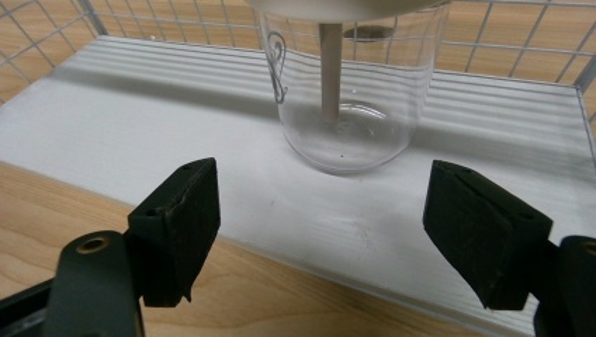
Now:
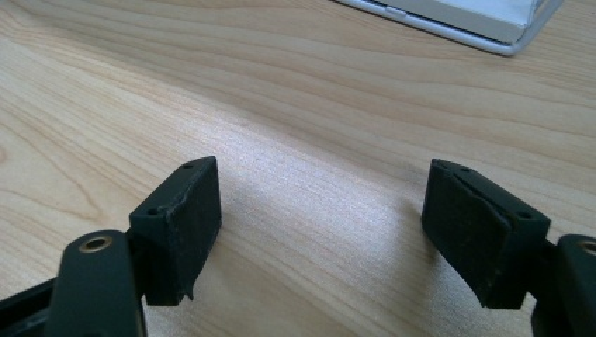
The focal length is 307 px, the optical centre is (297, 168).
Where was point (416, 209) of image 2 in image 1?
moved
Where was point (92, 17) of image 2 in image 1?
out of view
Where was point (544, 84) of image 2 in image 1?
out of view
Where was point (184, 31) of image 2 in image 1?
out of view
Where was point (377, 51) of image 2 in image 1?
out of view
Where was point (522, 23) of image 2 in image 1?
out of view
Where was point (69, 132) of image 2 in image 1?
out of view
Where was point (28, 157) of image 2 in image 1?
out of view
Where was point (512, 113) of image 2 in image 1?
out of view
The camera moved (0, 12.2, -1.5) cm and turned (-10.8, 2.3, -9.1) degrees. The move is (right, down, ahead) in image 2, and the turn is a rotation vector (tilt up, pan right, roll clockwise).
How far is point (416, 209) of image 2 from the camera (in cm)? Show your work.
In image 1: it moved, so can't triangulate
Depth ≈ 10.7 cm
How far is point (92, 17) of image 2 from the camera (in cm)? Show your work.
In image 1: out of view, so can't triangulate
Depth ≈ 15.5 cm
